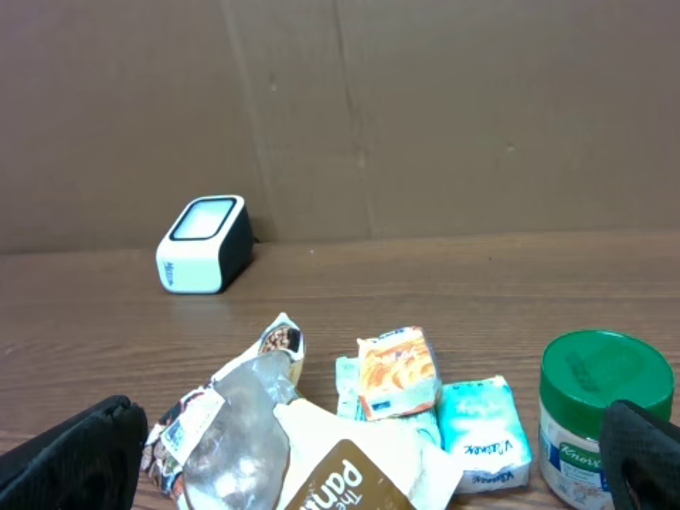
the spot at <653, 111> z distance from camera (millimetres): 482
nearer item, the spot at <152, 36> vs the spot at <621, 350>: spot at <621, 350>
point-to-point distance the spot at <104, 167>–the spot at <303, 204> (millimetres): 331
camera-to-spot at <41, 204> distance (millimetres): 828
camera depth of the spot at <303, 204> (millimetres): 671
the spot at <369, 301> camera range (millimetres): 501
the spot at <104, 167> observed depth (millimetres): 749
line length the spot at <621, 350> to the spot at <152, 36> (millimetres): 652
